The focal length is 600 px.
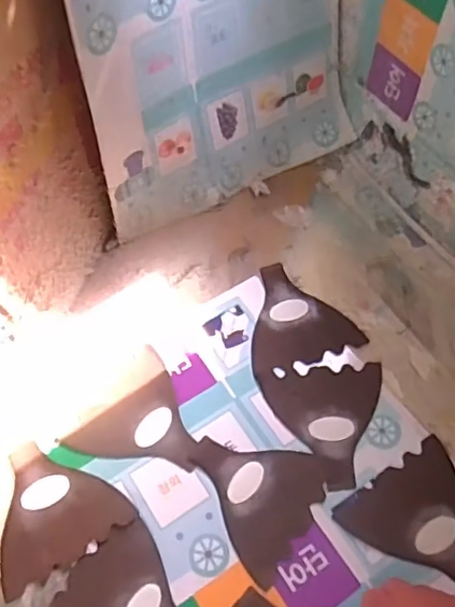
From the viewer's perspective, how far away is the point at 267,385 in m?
0.682

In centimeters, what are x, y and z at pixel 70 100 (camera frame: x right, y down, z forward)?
(-16.7, -21.6, 63.5)

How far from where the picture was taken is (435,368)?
27.34 inches

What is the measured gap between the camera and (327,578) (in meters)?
0.584

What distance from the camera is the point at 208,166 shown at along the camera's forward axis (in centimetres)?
78.8

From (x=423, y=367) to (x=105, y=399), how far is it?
36.6 centimetres

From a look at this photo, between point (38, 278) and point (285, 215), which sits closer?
point (38, 278)

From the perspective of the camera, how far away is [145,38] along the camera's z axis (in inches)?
24.88

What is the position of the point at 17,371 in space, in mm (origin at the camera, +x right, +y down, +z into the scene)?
(-225, 73, 642)

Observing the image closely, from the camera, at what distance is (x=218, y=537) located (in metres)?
0.600

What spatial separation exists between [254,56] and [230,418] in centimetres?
43.9

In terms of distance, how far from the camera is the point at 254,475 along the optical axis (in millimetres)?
629

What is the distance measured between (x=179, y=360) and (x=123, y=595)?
24.9 centimetres

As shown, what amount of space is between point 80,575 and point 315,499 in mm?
245

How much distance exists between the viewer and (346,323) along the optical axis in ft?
2.376

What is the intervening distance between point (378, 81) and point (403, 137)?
0.079 m

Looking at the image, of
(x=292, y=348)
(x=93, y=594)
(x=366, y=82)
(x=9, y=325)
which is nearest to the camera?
(x=93, y=594)

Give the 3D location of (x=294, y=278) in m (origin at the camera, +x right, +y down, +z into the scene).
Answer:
(0.084, -0.032, 0.758)

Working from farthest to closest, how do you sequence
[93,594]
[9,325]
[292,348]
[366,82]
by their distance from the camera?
[366,82] > [292,348] > [9,325] > [93,594]

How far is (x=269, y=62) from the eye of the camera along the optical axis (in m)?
0.756

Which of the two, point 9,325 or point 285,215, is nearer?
point 9,325

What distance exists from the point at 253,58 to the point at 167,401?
0.431 m

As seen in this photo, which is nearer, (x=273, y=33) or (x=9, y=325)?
(x=9, y=325)
